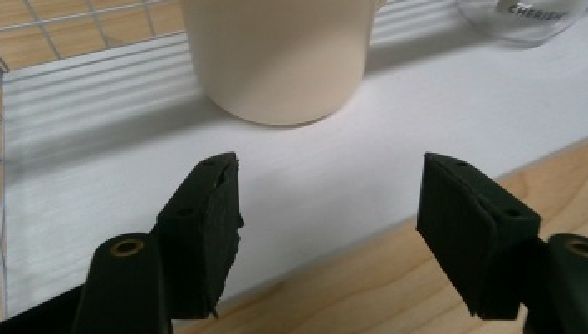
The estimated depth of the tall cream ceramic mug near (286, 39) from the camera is 13 centimetres.
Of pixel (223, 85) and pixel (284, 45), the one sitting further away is pixel (223, 85).
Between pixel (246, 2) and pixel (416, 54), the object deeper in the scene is pixel (416, 54).
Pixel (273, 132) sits 17 centimetres from the camera.
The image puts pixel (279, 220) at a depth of 14 centimetres.
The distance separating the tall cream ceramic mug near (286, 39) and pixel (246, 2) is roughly 2 centimetres.
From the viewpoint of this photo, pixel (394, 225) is 15 centimetres away.
